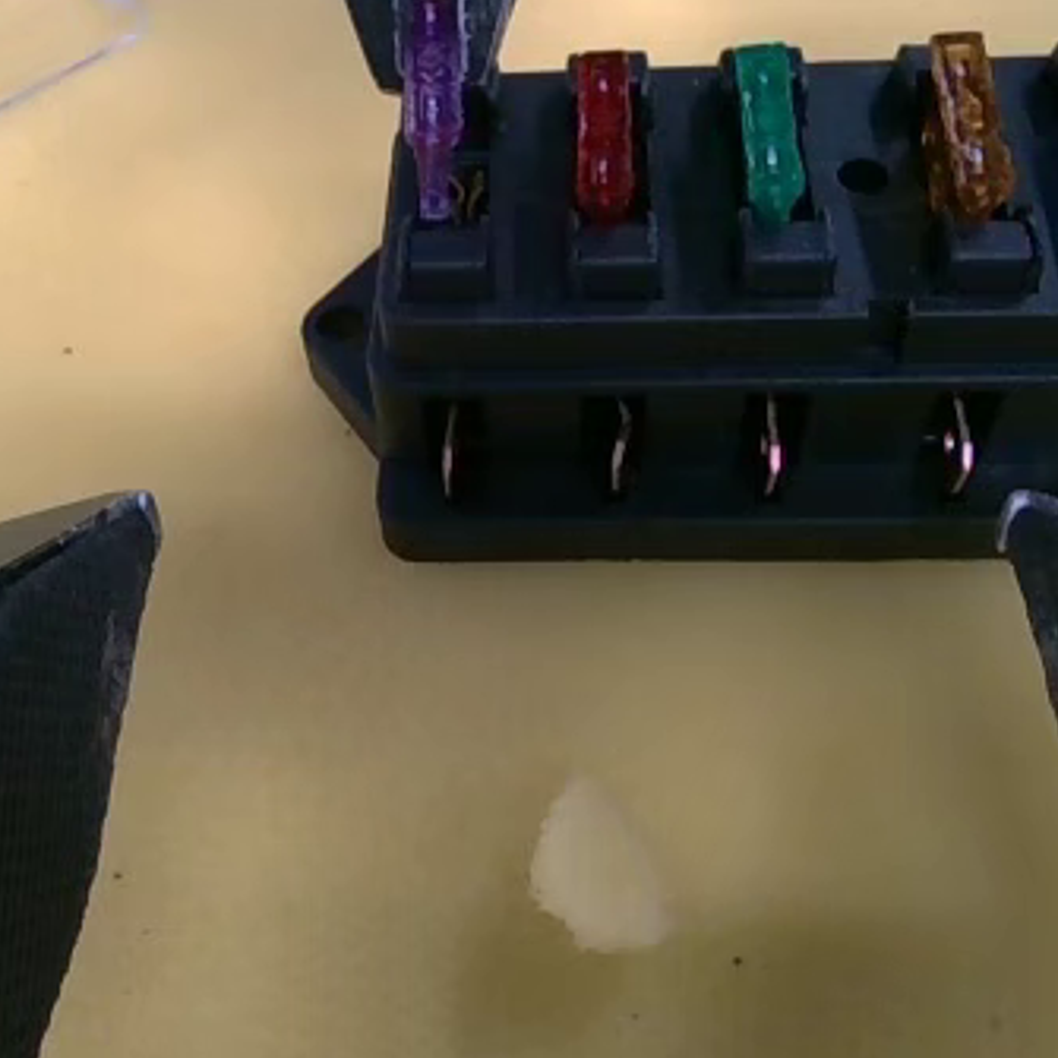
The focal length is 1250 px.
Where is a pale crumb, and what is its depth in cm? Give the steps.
Location: (598, 860)
Opposite edges: (555, 796), (633, 952)
Apparent size = sqrt((633 - 555)^2 + (952 - 796)^2) = 174 px
True size ≈ 1.5 cm
Distance from the camera = focal length * true size / apparent size = 1250 * 1.5 / 174 = 10.8 cm
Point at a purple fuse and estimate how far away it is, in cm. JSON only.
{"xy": [437, 96], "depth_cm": 11.0}
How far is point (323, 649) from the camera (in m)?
0.122
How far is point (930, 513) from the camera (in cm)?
12.2
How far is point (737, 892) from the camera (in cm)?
10.5
